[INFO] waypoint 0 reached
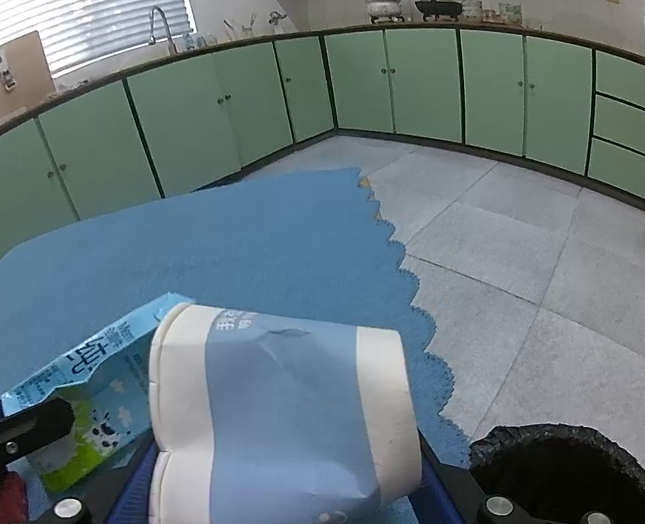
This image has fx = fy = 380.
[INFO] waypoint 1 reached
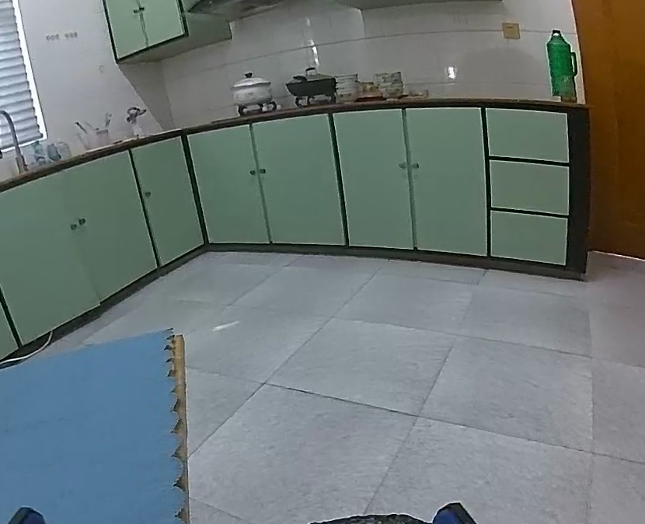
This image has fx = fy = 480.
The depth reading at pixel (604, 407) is 1.159m.
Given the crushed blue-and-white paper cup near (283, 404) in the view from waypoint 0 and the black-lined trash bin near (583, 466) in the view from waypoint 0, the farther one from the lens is the black-lined trash bin.
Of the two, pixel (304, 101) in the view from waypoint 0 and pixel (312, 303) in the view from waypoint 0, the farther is pixel (304, 101) in the view from waypoint 0.
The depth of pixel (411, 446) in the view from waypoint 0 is 0.079m.
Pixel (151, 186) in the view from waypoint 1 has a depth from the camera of 2.484m.
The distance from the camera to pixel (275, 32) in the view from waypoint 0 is 2.488m.
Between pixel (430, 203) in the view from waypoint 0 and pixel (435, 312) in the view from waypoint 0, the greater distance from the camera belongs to pixel (430, 203) in the view from waypoint 0.
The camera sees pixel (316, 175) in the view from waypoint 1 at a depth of 2.424m.
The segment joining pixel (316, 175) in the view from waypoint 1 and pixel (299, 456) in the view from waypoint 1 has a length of 1.603m.
